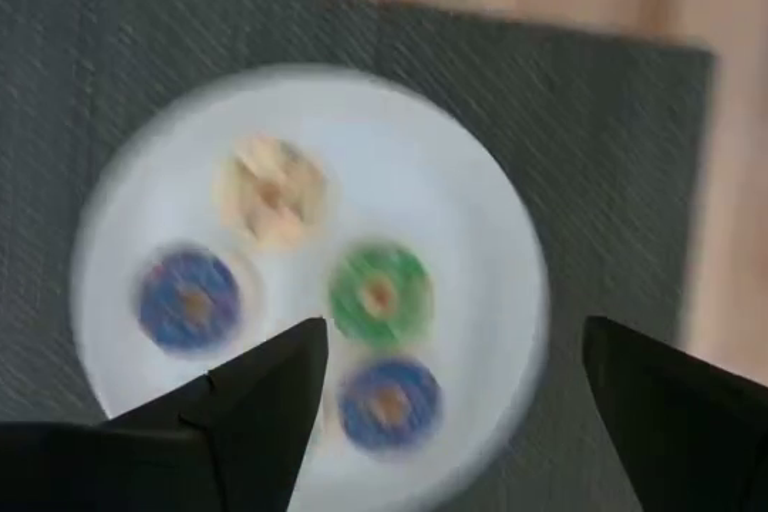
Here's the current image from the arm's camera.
In this photo, which way must the green-iced donut travel vertically to reach the white plate at pixel <421, 191>: up or down?
=> up
The green-iced donut wider than 1.1 in?
=> yes
